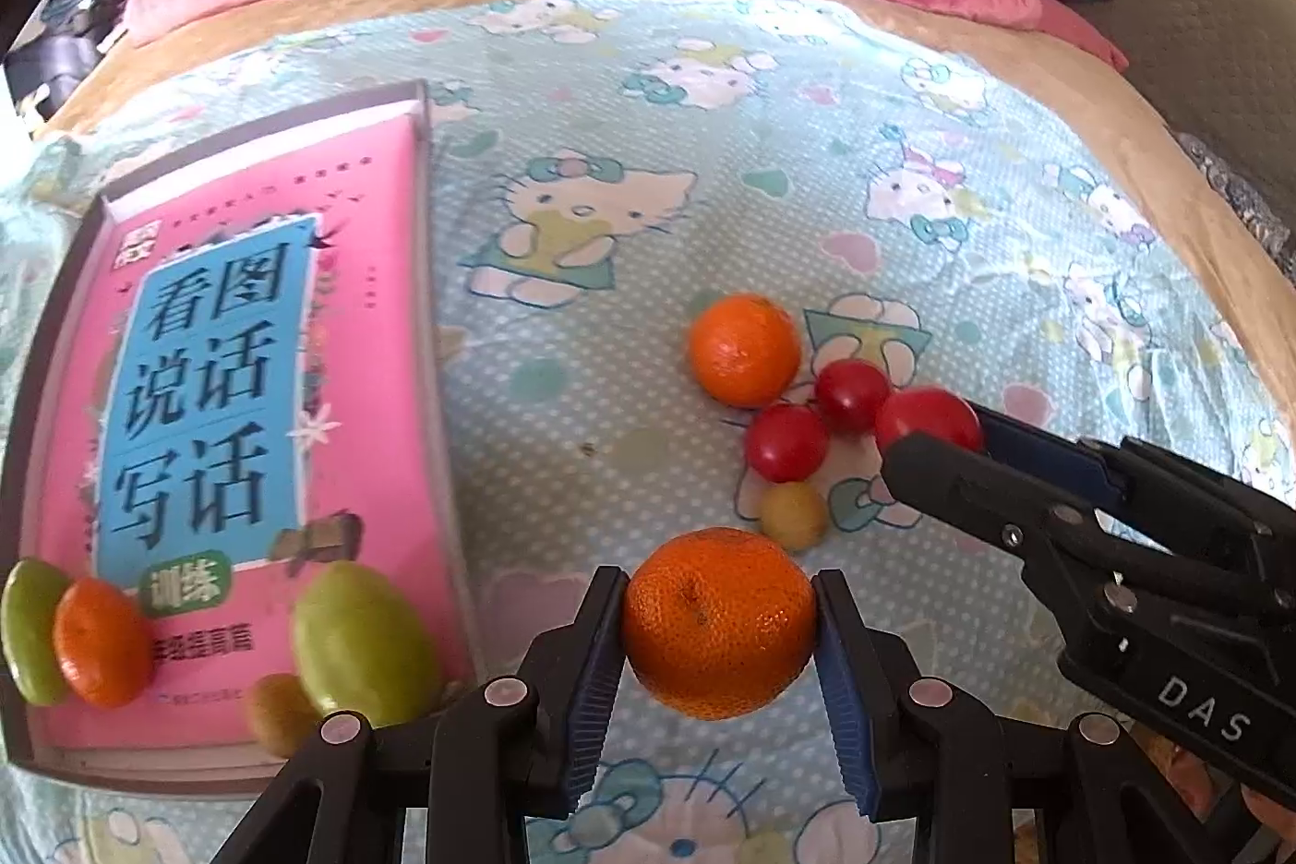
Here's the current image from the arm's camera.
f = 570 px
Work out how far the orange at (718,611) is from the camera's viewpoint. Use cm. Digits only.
9.9
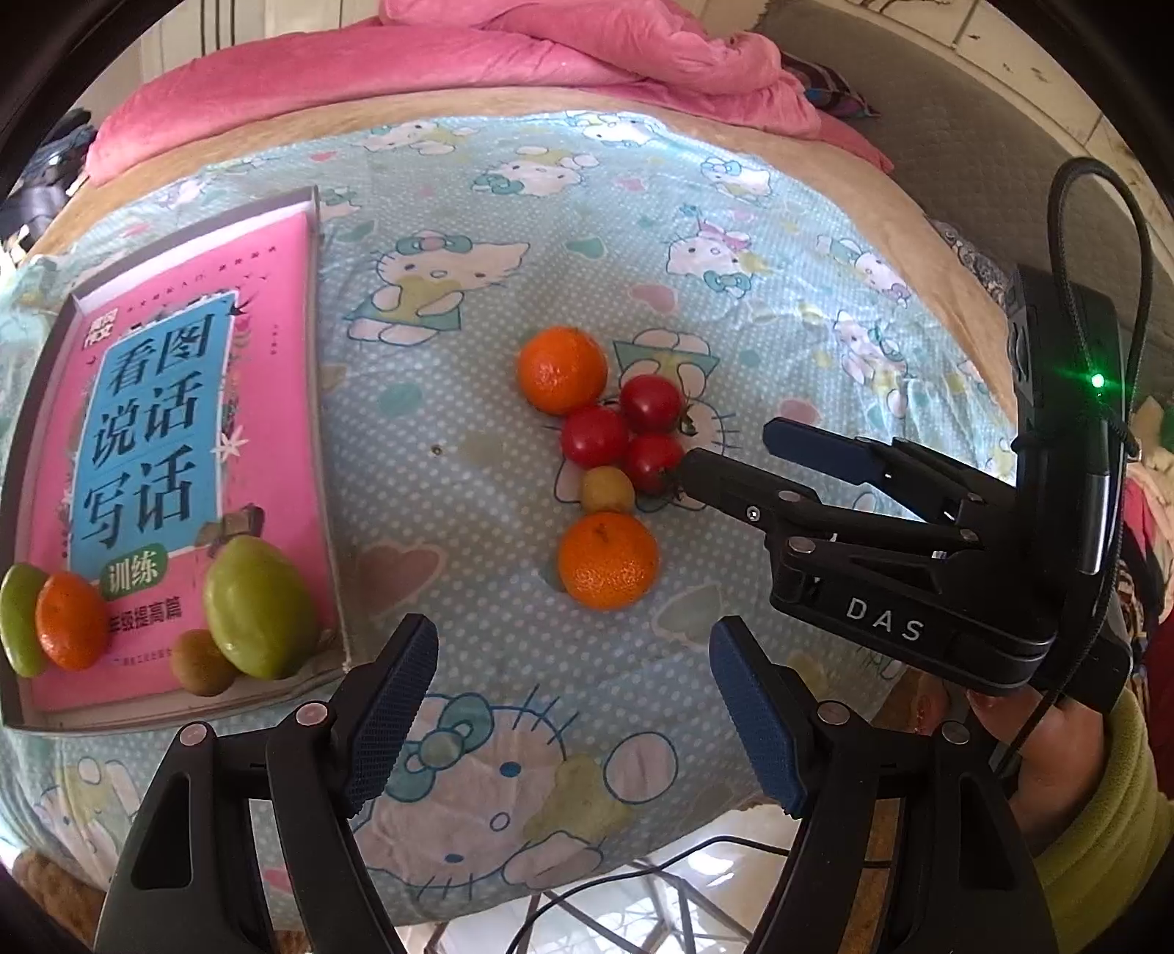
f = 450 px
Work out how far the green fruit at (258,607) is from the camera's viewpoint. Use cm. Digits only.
11.0
